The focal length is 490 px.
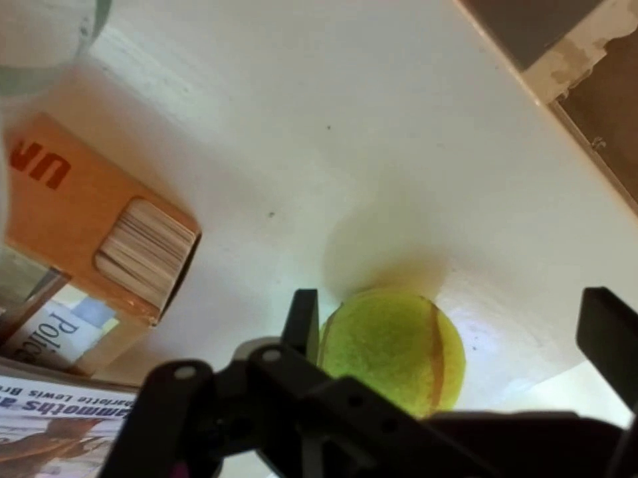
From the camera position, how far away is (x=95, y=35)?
0.161 m

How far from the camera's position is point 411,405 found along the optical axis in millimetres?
175

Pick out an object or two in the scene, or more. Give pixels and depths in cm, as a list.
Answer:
- orange box (92,206): 17.4 cm

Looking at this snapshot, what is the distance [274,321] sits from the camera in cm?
24.4

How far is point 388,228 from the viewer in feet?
0.655

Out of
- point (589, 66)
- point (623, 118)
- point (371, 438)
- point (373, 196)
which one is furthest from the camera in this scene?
point (623, 118)

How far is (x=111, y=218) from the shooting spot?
17.7 cm

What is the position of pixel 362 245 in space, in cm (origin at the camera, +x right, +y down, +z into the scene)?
(1.9, 0.3, 20.7)

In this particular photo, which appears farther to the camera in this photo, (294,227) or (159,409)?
(294,227)

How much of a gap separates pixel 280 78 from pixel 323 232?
6.7cm

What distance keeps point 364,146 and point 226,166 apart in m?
0.053

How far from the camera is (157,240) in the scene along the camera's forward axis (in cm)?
18.6

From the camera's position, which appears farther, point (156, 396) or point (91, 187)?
point (91, 187)

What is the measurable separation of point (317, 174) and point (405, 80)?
4.9cm

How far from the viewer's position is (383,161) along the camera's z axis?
0.591 feet

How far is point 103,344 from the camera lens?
178 mm

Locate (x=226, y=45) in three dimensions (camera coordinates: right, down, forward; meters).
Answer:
(-0.029, -0.062, 0.158)

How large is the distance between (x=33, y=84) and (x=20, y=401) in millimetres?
114
